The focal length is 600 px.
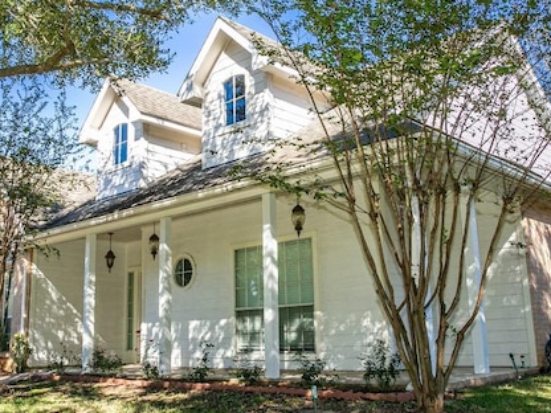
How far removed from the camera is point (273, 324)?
8.69 metres

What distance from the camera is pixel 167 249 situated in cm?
1072

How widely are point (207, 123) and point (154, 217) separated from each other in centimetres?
232

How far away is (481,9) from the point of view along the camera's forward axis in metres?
6.02

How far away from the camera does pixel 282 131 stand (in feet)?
36.4

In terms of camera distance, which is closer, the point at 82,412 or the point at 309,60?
the point at 309,60

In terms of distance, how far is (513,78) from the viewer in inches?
290

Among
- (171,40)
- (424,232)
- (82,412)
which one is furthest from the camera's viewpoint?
(171,40)

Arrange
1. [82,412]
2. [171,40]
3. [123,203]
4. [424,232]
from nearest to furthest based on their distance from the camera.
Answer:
[424,232], [82,412], [171,40], [123,203]

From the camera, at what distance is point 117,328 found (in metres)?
15.0

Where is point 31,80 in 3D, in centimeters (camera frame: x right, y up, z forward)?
(-435, 225, 1040)

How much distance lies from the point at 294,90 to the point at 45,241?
6709 millimetres

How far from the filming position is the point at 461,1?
19.6 feet

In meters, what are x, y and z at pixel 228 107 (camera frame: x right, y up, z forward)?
(-0.94, 1.96, 11.78)

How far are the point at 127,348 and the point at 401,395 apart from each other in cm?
972

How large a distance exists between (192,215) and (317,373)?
5.12 meters

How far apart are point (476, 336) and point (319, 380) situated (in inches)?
86.5

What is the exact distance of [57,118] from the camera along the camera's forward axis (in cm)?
1086

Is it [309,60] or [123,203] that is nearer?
[309,60]

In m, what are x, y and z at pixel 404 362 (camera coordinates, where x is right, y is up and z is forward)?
(1.30, -1.57, 6.14)

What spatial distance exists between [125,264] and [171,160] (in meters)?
3.33

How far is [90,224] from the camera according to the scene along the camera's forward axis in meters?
11.9

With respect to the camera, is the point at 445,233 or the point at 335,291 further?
the point at 335,291
